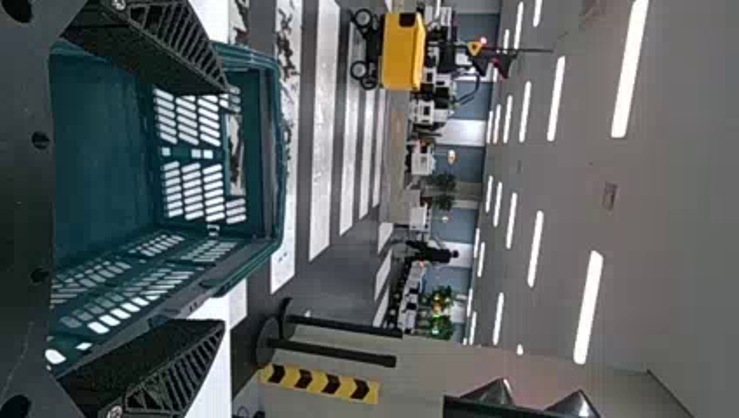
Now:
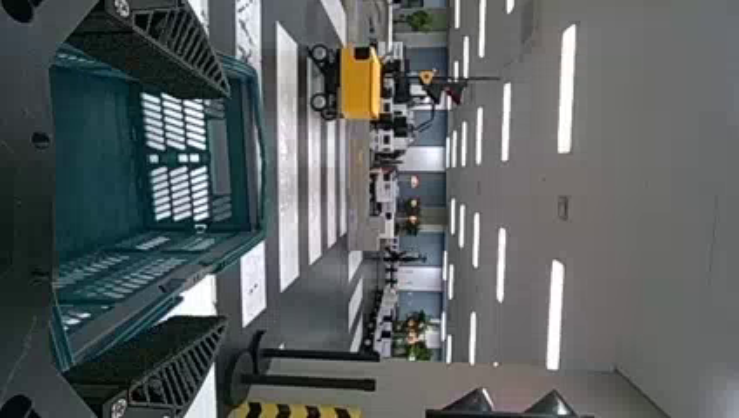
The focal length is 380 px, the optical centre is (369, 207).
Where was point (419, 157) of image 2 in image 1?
[458, 130]
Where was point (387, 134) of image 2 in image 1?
[428, 106]
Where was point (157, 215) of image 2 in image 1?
[169, 212]
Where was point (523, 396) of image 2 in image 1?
[546, 388]
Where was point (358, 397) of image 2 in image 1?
[378, 371]
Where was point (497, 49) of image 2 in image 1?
[553, 19]
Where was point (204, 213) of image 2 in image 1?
[217, 214]
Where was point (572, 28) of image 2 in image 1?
[644, 1]
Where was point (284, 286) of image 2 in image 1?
[313, 255]
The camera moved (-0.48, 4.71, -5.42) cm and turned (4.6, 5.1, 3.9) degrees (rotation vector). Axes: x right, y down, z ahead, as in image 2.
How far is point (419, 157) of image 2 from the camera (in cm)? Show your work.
Match in image 1: (458, 130)
Lens distortion: small
With the camera's turn undone = (458, 130) rotated by (-4.6, -5.1, -3.9) degrees = (418, 158)
Disparity in x = 418 - 419 = -1 px, too small to triangulate
Depth by eye ≈ 1371.4 cm
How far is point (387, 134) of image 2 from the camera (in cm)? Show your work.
Match in image 1: (428, 106)
Lens distortion: small
With the camera's turn undone = (428, 106) rotated by (-4.6, -5.1, -3.9) degrees = (387, 136)
Disparity in y = 136 - 134 = 2 px, too small to triangulate
Depth by eye ≈ 905.9 cm
